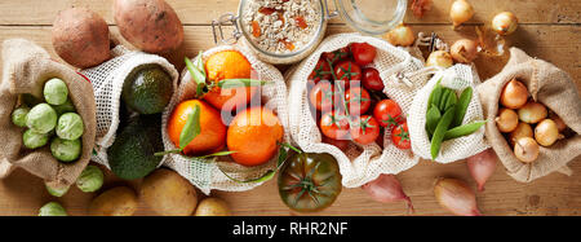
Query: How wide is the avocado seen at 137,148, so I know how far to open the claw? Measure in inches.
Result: 2.4
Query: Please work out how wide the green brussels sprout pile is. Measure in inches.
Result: 3.6
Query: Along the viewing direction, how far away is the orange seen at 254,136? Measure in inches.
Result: 26.1
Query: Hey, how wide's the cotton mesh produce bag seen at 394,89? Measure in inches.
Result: 7.8
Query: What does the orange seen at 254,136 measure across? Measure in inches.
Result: 3.0
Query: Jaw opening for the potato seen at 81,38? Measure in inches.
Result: 3.1
